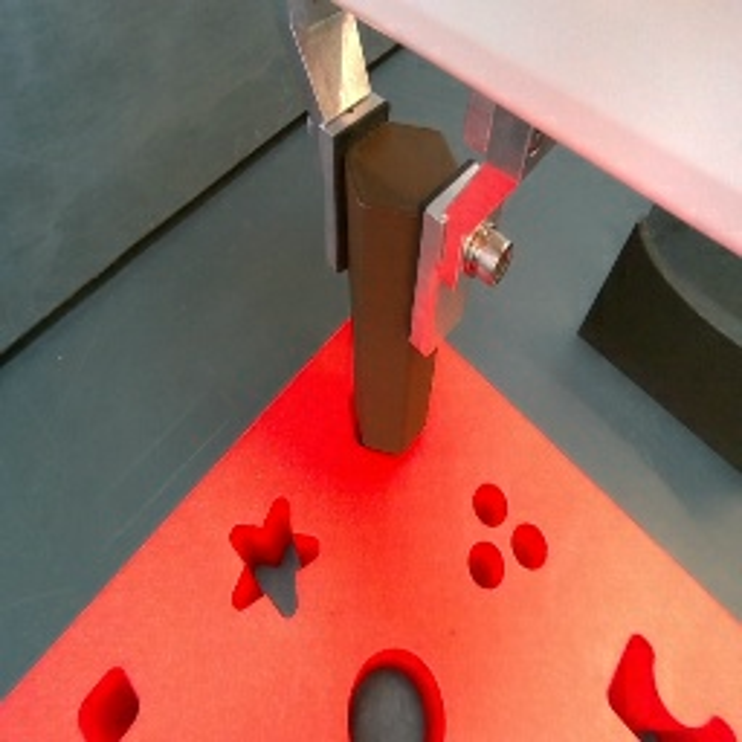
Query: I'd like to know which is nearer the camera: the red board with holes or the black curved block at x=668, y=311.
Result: The nearer one is the red board with holes.
